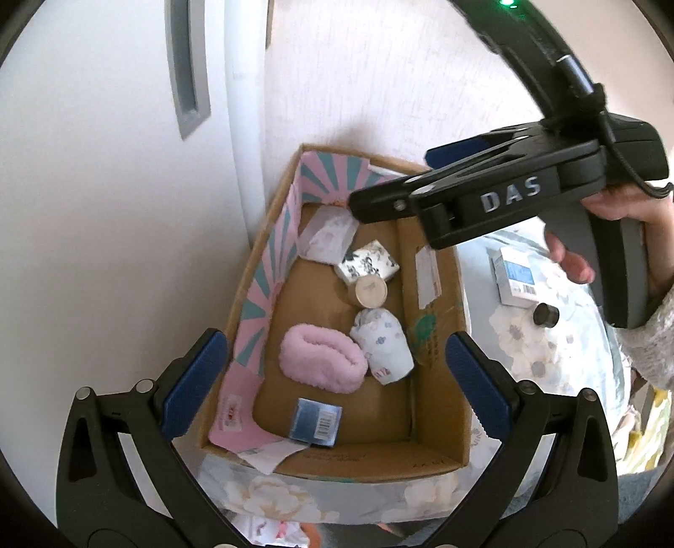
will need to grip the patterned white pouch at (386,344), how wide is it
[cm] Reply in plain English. To grasp the patterned white pouch at (386,344), the gripper must open about 4.1cm.
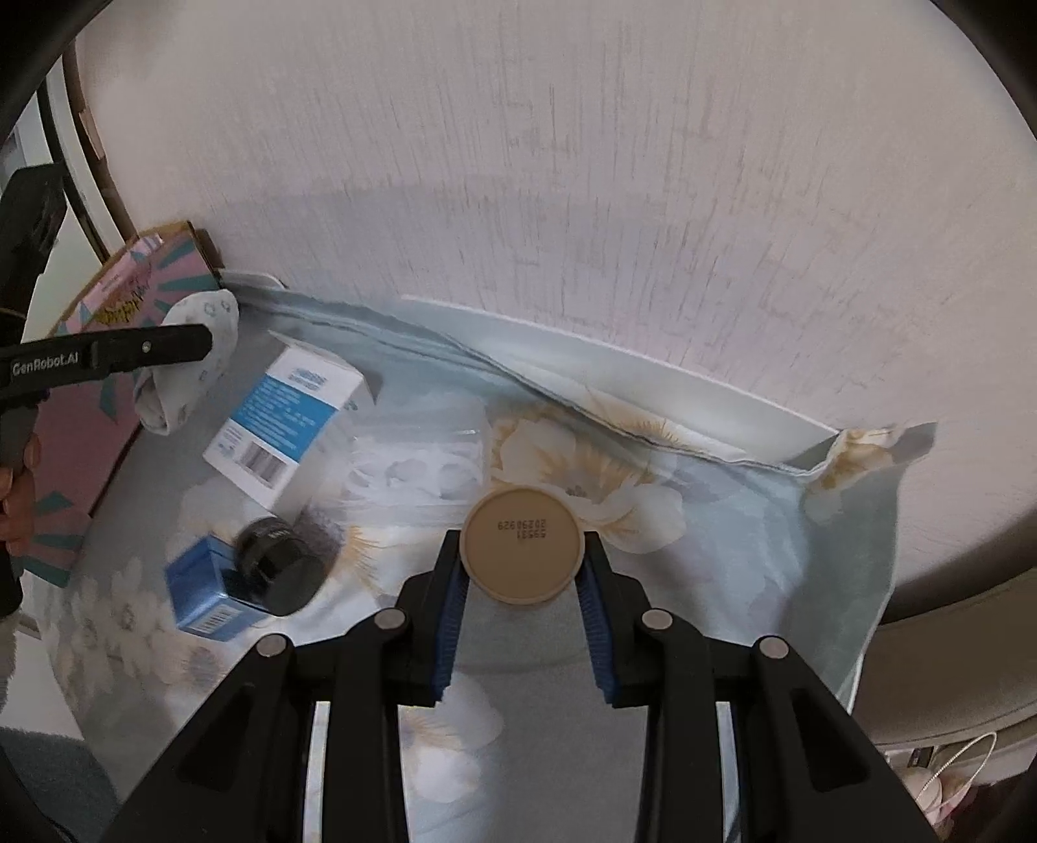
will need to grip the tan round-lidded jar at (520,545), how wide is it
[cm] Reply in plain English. To grasp the tan round-lidded jar at (520,545), the gripper must open about 3.2cm.
